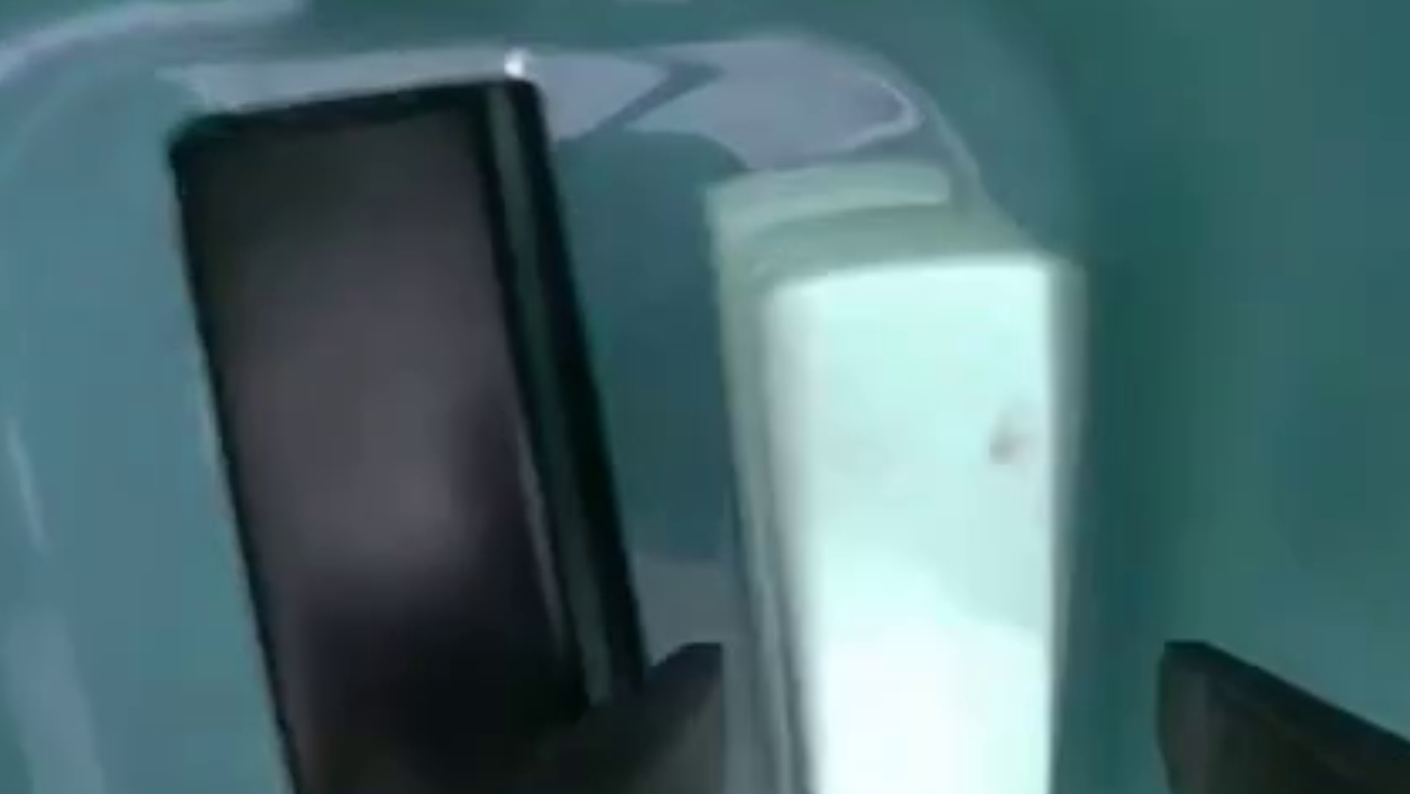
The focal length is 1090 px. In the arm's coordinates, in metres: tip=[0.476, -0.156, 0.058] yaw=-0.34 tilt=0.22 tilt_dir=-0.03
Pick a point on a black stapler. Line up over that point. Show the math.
Black stapler: pixel (385, 425)
Spot straight below the gripper: (907, 635)
Gap right in the picture ≈ -0.053 m
Gap up in the picture ≈ 0.024 m
Picture right, in the arm's axes = (cos(yaw), sin(yaw)) = (cos(-0.34), sin(-0.34)) = (0.943, -0.333)
Picture up, in the arm's axes = (-sin(yaw), cos(yaw)) = (0.333, 0.943)
Move = gap right × picture right + gap up × picture up = -0.053 × (0.943, -0.333) + 0.024 × (0.333, 0.943) = (-0.042, 0.040) m
Goal = tip + move = (0.476, -0.156) + (-0.042, 0.040) = (0.434, -0.116) m
Distance to move = √((-0.042)² + 0.040²) = 0.058 m
Lined up before moving (within 0.02 m)? 0.058 ≥ 0.02, so no
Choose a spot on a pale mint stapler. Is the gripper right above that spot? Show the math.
Pale mint stapler: pixel (896, 546)
Spot straight below the gripper: (907, 635)
Gap right in the picture ≈ -0.001 m
Gap up in the picture ≈ 0.010 m
Picture right, in the arm's axes = (cos(yaw), sin(yaw)) = (cos(-0.34), sin(-0.34)) = (0.943, -0.333)
Picture up, in the arm's axes = (-sin(yaw), cos(yaw)) = (0.333, 0.943)
Move = gap right × picture right + gap up × picture up = -0.001 × (0.943, -0.333) + 0.010 × (0.333, 0.943) = (0.002, 0.010) m
Goal = tip + move = (0.476, -0.156) + (0.002, 0.010) = (0.478, -0.146) m
Distance to move = √(0.002² + 0.010²) = 0.010 m
Lined up (within 0.02 m)? 0.010 < 0.02, so yes
